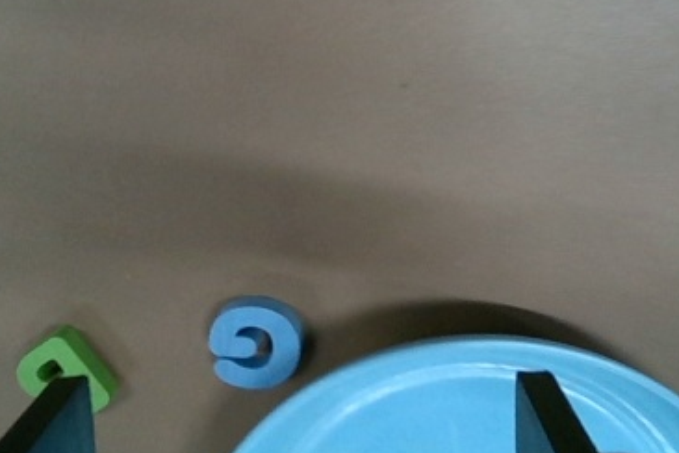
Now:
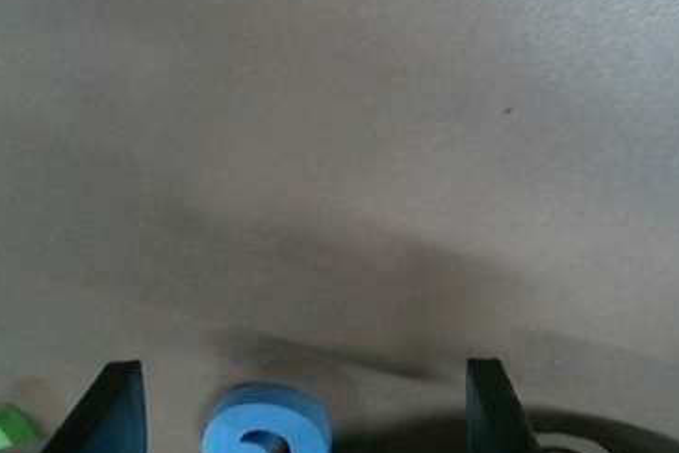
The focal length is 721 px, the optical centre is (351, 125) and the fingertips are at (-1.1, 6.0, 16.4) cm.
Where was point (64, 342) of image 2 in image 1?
[105, 276]
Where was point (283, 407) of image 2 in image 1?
[266, 308]
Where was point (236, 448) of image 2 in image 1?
[233, 341]
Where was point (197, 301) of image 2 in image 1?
[201, 237]
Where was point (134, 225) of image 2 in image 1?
[151, 185]
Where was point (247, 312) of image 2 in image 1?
[236, 242]
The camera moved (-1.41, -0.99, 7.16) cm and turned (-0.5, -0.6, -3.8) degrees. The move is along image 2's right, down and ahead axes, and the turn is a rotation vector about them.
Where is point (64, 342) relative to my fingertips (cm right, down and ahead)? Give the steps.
Same point in image 1: (105, 276)
Lens distortion: small
Corrected for the turn = (105, 276) rotated by (0.5, 0.6, 3.8) degrees = (105, 253)
Disparity in y = 253 − 342 = -89 px
Pixels from centre = 253 − 125 = 128 px
Depth = (focal length × move down − pixels from centre × move ahead) ÷ disparity = (721 × (-0.99) − 128 × 7.16) ÷ (-89) = (-713.79 − 916.48) ÷ (-89) = -1630.27 ÷ (-89) = 18.3 cm
Right of the camera = (x − centre x) × depth ÷ focal length = (64 − 351) × 18.3 ÷ 721 = -7.3 cm
Down from the camera = (y − centre y) × depth ÷ focal length = (342 − 125) × 18.3 ÷ 721 = 5.5 cm
Offset = (right, down, depth) − fingertips = (-7.3, 5.5, 18.3) − (-1.1, 6.0, 16.4) = (-6.2, -0.5, 1.9) cm
Is that point where the fingertips would close? no
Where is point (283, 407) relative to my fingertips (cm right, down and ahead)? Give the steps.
Same point in image 1: (266, 308)
Lens distortion: small
Corrected for the turn = (266, 308) rotated by (0.5, 0.6, 3.8) degrees = (262, 295)
Disparity in y = 295 − 407 = -112 px
Pixels from centre = 295 − 125 = 170 px
Depth = (focal length × move down − pixels from centre × move ahead) ÷ disparity = (721 × (-0.99) − 170 × 7.16) ÷ (-112) = (-713.79 − 1217.2) ÷ (-112) = -1930.99 ÷ (-112) = 17.2 cm
Right of the camera = (x − centre x) × depth ÷ focal length = (283 − 351) × 17.2 ÷ 721 = -1.6 cm
Down from the camera = (y − centre y) × depth ÷ focal length = (407 − 125) × 17.2 ÷ 721 = 6.7 cm
Offset = (right, down, depth) − fingertips = (-1.6, 6.7, 17.2) − (-1.1, 6.0, 16.4) = (-0.5, 0.7, 0.8) cm
Is that point where the fingertips would close? maybe
